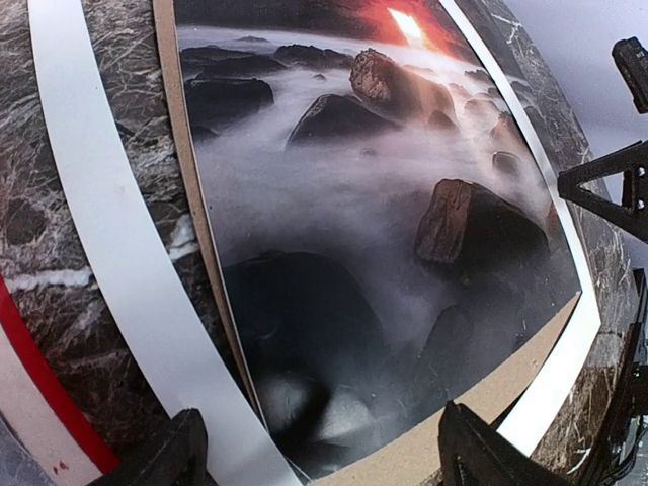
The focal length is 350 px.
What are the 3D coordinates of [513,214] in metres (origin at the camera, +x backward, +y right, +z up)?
(-0.196, 0.126, 0.019)

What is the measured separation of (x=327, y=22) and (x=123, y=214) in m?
0.140

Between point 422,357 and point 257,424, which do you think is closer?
point 257,424

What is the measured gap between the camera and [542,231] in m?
0.210

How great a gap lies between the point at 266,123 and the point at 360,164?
44 mm

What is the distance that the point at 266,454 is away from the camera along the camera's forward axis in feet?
0.351

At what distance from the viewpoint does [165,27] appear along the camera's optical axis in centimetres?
11.9

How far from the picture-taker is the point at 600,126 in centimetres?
34.2

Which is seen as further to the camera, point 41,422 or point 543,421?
point 543,421

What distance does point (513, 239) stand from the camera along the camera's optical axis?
7.47 inches

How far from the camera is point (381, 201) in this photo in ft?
0.487

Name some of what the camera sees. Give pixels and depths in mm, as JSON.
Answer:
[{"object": "board", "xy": [491, 390], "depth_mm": 158}]

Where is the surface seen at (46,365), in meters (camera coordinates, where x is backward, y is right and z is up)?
(-0.083, -0.086, -0.039)

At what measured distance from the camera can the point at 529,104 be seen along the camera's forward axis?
248 mm

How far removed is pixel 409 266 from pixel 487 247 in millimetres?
61

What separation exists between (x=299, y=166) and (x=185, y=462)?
0.359ft

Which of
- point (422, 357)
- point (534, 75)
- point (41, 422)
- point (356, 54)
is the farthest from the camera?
point (534, 75)

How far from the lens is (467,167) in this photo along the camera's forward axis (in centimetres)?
18.2
